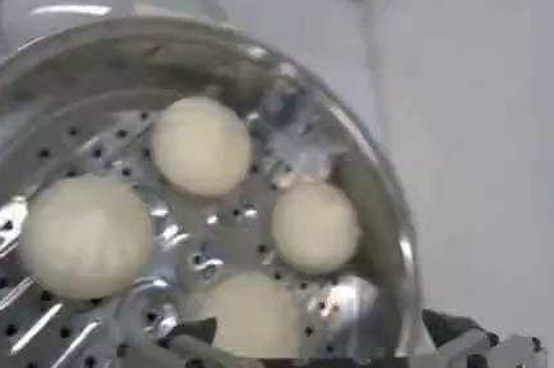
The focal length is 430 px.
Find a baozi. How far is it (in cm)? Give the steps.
Location: (201, 145)
Opposite edges: (154, 130), (250, 162)
Span in pixels = √((250 - 154)² + (162 - 130)²) = 101 px
True span ≈ 7.2 cm
Depth = focal length · true span / span in pixels = 430 · 7.2 / 101 = 30.7 cm
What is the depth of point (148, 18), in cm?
27.8
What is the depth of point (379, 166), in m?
0.332
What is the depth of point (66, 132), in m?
0.296
